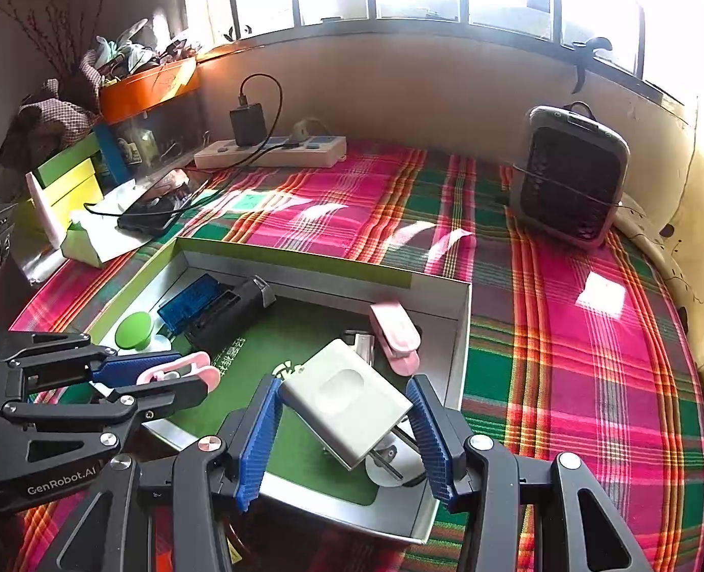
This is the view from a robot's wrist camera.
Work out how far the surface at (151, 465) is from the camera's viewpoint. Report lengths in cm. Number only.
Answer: 6.4
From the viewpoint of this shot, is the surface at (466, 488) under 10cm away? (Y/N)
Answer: Y
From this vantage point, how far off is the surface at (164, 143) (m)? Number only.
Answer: 0.517
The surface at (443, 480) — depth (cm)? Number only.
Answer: 6.8
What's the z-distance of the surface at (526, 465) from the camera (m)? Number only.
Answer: 0.067
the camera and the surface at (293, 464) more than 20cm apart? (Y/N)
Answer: N
